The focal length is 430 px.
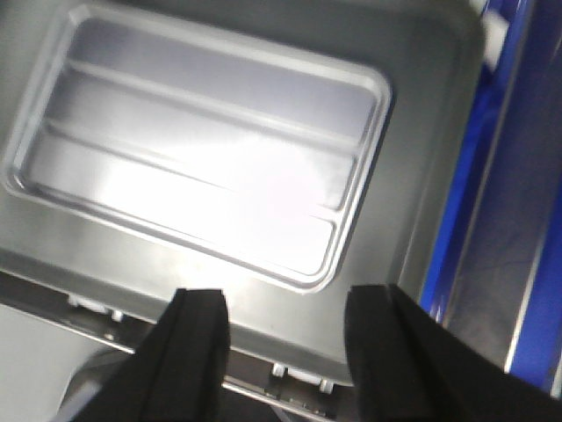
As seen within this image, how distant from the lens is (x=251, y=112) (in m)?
0.291

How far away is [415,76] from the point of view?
0.916ft

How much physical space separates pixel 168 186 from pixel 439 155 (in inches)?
6.87

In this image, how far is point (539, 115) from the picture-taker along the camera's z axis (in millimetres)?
236

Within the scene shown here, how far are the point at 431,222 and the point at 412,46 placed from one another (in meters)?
0.115

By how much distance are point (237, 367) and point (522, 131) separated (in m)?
0.209

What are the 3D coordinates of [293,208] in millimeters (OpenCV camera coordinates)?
(8, 8, 276)

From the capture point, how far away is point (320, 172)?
10.93 inches

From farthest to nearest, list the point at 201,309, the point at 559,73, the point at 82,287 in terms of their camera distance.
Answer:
the point at 82,287 > the point at 559,73 > the point at 201,309

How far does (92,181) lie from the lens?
0.965ft

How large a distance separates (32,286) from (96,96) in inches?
5.29

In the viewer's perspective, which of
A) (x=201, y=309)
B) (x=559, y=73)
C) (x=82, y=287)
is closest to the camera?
(x=201, y=309)

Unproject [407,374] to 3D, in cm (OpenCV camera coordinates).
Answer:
(2.3, 3.2, 7.9)

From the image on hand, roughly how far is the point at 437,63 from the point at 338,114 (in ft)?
0.230

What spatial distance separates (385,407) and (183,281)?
223mm

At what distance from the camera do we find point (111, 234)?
0.948 ft

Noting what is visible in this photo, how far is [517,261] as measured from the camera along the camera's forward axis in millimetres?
231

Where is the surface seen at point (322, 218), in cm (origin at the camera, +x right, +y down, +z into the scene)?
(2.7, 1.4, 27.3)

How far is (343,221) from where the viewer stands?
0.889 feet

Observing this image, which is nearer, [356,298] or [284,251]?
[356,298]

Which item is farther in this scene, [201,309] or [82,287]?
[82,287]

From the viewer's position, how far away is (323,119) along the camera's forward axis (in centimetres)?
28.3

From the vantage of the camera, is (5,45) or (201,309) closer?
(201,309)
